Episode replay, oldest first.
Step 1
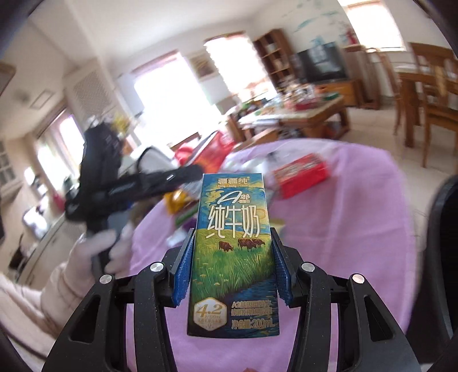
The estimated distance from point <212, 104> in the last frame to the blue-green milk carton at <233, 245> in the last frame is 13 ft.
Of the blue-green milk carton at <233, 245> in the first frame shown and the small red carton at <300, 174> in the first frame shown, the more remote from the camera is the small red carton.
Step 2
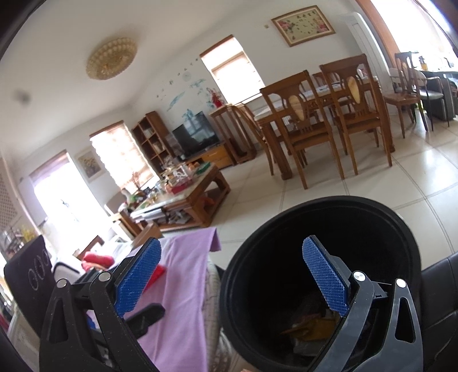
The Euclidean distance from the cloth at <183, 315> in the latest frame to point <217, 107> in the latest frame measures 11 ft.
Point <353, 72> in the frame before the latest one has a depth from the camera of 6 ft.
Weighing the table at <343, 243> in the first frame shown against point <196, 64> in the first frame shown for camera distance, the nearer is the table at <343, 243> in the first frame shown.
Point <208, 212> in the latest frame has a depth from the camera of 7 ft.
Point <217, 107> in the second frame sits 10 ft from the camera.
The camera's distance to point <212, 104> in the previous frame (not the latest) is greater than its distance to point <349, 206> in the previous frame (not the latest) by 11 ft.
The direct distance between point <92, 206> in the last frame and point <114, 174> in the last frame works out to 3 ft.
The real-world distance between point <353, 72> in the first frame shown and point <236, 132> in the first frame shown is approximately 8 ft.
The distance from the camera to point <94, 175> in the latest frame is 10 ft.
